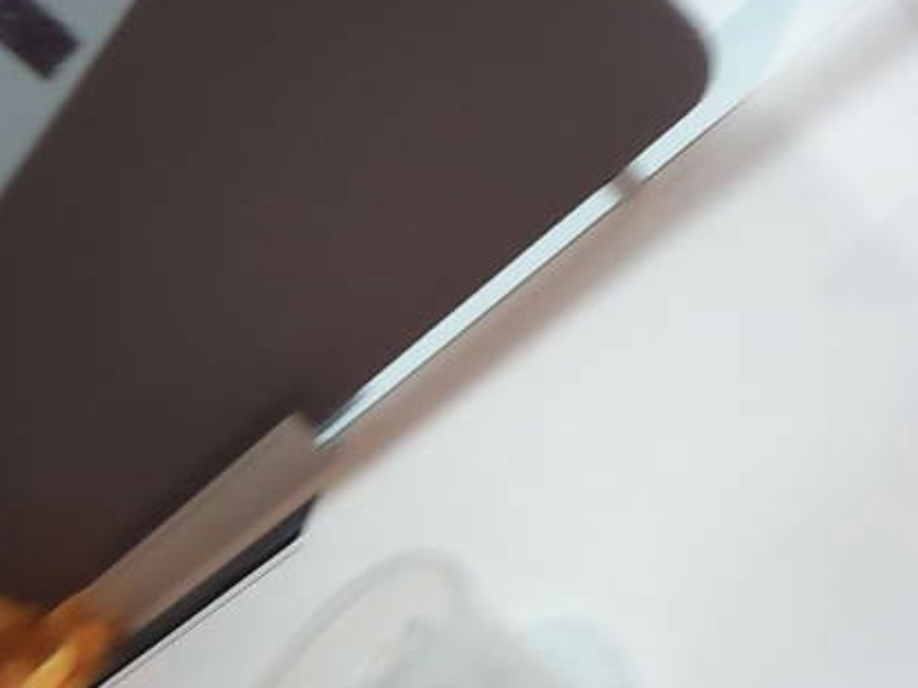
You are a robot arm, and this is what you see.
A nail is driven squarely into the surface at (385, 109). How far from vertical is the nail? 89 deg
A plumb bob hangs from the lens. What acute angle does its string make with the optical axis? 73 deg
